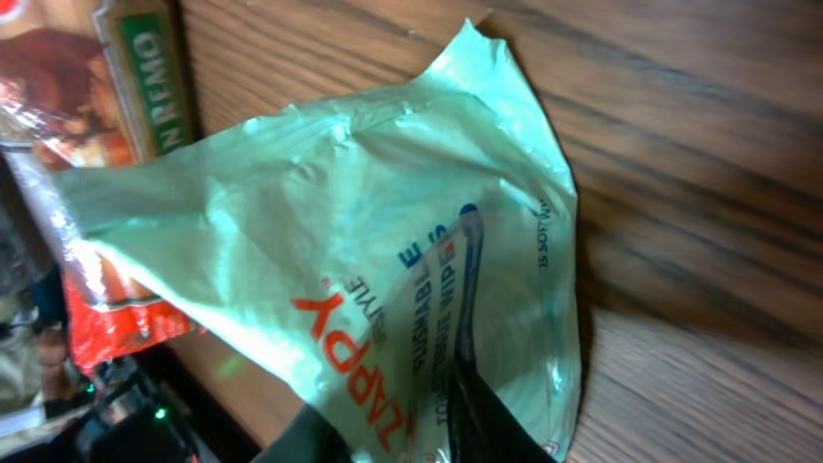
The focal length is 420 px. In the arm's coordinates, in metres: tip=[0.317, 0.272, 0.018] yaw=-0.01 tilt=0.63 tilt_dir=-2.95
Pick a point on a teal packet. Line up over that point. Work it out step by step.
Teal packet: pixel (350, 232)
Where the gripper would land: (471, 308)
Offset right in the picture ≈ -0.006 m
Offset up in the picture ≈ 0.042 m
Picture right, in the arm's axes = (cos(yaw), sin(yaw)) = (cos(-0.01), sin(-0.01)) = (1.000, -0.010)
Picture up, in the arm's axes = (-sin(yaw), cos(yaw)) = (0.010, 1.000)
Move = offset right × picture right + offset up × picture up = -0.006 × (1.000, -0.010) + 0.042 × (0.010, 1.000) = (-0.006, 0.042) m
New position = tip + move = (0.317, 0.272) + (-0.006, 0.042) = (0.311, 0.314) m
Length of the move = √((-0.006)² + 0.042²) = 0.042 m
Lined up to begin with (within 0.02 m)? 0.042 ≥ 0.02, so no
